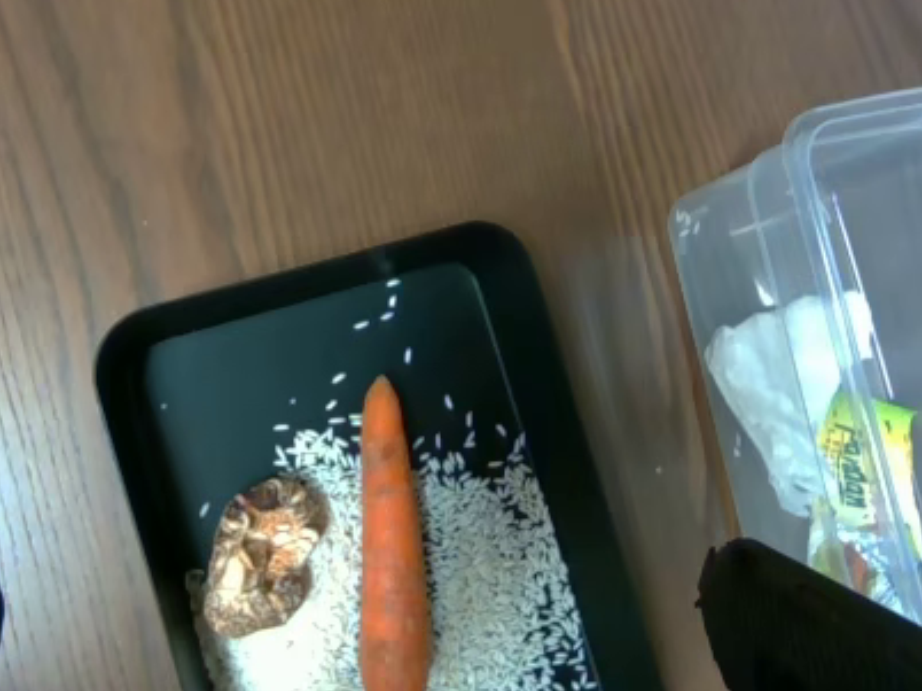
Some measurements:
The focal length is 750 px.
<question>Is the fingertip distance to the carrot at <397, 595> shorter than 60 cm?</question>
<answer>Yep</answer>
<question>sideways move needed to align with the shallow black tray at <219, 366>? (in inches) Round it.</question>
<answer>Left 2 in</answer>
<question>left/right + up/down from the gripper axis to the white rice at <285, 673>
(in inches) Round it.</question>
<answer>Left 1 in and down 8 in</answer>
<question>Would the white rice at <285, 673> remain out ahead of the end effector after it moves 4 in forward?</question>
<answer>Yep</answer>
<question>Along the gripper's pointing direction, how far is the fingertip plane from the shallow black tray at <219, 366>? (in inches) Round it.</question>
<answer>8 in</answer>
